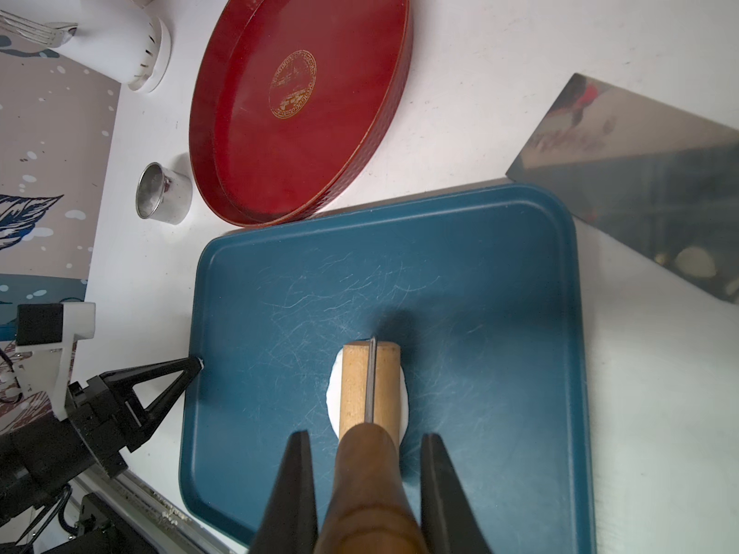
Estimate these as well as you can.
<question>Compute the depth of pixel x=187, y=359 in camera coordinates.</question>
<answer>Approximately 35.4 centimeters.</answer>
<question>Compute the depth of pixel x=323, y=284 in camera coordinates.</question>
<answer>Approximately 27.9 centimeters.</answer>
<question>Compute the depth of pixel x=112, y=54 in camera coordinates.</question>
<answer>Approximately 47.5 centimeters.</answer>
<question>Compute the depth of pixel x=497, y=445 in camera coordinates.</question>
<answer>Approximately 18.8 centimeters.</answer>
